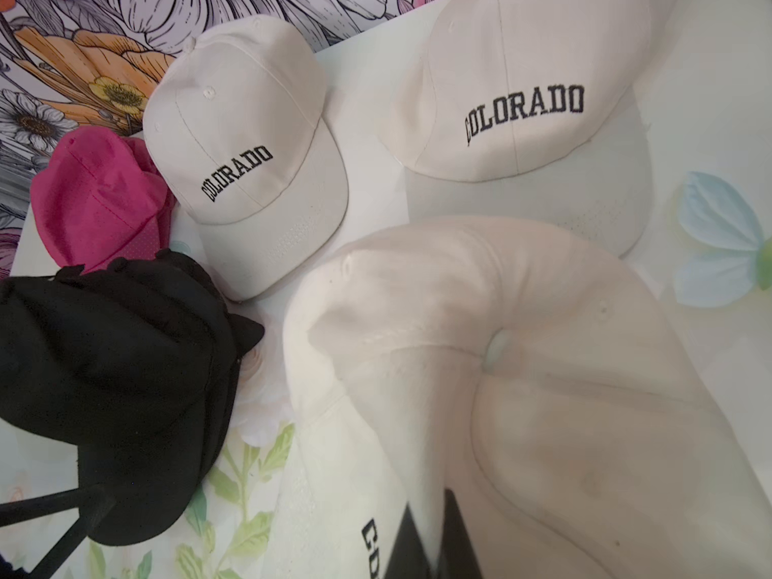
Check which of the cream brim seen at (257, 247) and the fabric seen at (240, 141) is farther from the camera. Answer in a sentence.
Looking at the cream brim seen at (257, 247) and the fabric seen at (240, 141), the one further back is the cream brim.

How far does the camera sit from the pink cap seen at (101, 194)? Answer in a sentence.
The distance between the lens and the pink cap seen at (101, 194) is 37.0 cm.

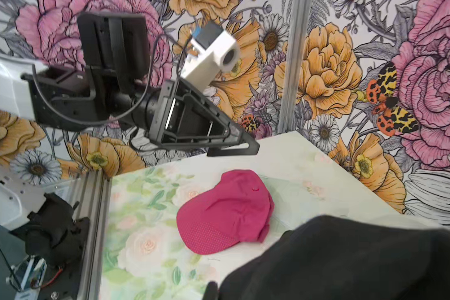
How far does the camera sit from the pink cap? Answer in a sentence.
The distance between the lens and the pink cap is 46.6 cm.

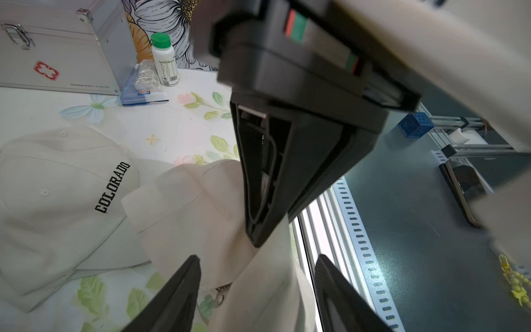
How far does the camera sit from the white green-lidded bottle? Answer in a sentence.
The distance between the lens and the white green-lidded bottle is 42.9 cm.

